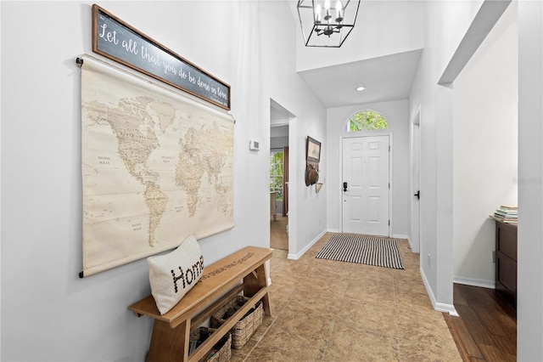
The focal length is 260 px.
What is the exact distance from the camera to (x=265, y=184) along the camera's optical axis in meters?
2.77

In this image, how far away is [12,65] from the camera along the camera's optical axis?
2.91 feet

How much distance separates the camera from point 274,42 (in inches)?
116

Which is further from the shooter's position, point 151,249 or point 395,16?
point 395,16

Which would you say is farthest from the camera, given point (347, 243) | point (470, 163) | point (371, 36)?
point (347, 243)

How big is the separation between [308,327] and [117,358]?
1331mm

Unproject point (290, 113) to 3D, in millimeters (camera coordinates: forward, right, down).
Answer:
(3518, 261, -923)

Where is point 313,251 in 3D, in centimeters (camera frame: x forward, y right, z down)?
(409, 67, 111)

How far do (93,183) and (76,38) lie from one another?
607mm

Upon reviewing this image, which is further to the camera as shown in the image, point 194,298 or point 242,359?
point 242,359

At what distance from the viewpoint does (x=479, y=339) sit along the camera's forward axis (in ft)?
6.12

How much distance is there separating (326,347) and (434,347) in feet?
2.47

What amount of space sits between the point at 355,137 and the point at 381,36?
7.49 feet

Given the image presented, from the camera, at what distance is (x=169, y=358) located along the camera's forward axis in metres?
1.31

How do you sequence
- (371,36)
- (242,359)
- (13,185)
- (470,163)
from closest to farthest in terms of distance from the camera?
(13,185) < (242,359) < (470,163) < (371,36)

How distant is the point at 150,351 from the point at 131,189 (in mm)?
872

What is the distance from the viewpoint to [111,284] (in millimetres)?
1201

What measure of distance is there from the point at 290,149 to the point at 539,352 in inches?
122

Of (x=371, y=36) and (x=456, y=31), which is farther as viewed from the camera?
(x=371, y=36)

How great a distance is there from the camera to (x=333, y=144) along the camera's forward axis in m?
5.46

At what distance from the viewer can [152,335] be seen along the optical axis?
1.37 metres

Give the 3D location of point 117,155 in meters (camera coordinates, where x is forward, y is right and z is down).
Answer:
(1.19, -0.71, -0.12)

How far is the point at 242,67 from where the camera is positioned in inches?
90.8
